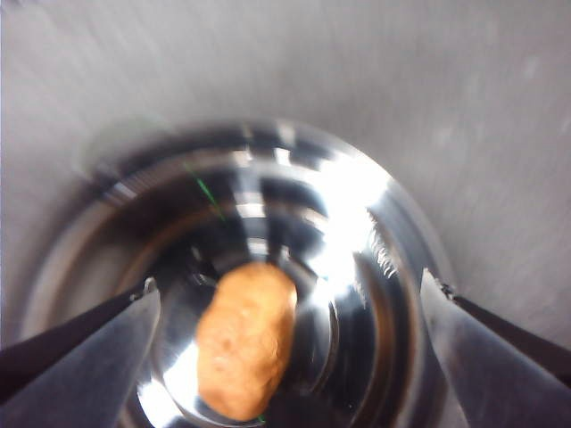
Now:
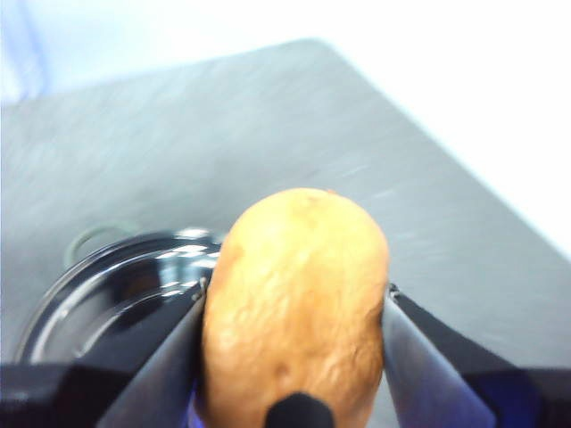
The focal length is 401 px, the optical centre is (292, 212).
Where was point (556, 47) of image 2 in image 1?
out of view
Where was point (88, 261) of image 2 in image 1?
[97, 171]
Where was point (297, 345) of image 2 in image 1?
moved
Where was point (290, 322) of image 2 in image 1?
moved
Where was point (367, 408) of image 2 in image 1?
moved
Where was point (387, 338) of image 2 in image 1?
moved
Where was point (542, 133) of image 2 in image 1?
out of view
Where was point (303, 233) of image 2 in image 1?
moved
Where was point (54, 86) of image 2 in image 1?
out of view
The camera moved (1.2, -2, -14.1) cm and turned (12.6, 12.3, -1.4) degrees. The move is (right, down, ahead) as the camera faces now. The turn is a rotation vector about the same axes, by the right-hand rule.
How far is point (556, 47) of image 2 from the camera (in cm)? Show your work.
In image 1: out of view, so can't triangulate
Depth ~ 56.2 cm
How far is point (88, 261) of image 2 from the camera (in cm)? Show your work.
In image 1: (97, 171)
Lens distortion: small
With the camera's turn undone = (97, 171) rotated by (-12.6, -12.3, 1.4) degrees = (-24, 254)
Parallax in x = -24 - 88 = -112 px
Pixels from centre = -24 - 292 = -316 px
Depth = (focal length * move right - pixels from centre * move ahead) / parallax = (401 * 1.2 - (-316) * (-14.1)) / (-112) = (481.2 - 4455.6) / (-112) = -3974.4 / (-112) = 35.5 cm
